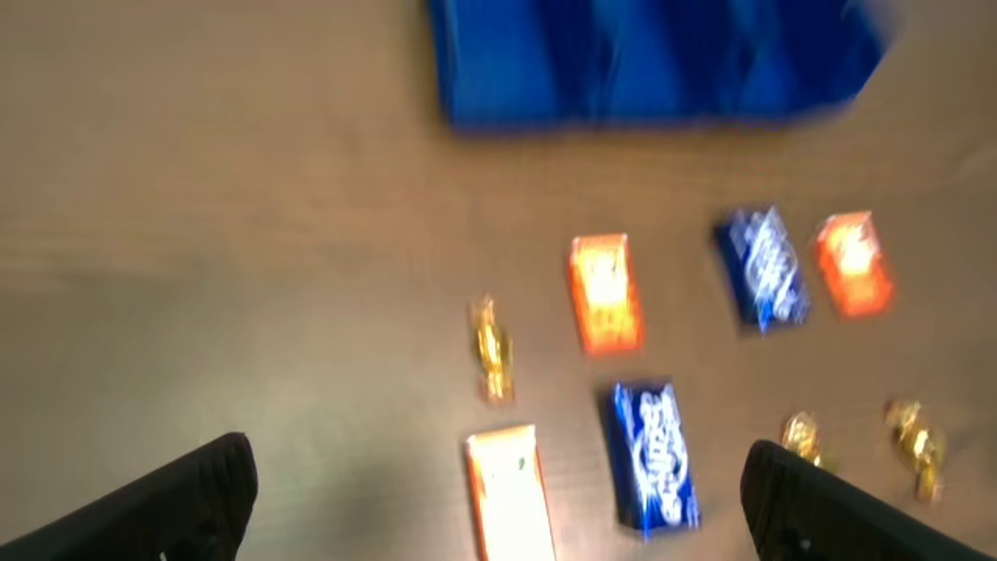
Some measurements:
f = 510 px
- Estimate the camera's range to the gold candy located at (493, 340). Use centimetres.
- The camera is 30.5 centimetres from the gold candy located at (493, 340).
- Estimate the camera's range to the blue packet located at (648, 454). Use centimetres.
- The camera is 28.2 centimetres from the blue packet located at (648, 454).
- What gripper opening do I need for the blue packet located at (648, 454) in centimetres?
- About 4.2 centimetres, judging by the image.
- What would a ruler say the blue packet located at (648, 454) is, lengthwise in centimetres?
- About 7.8 centimetres.
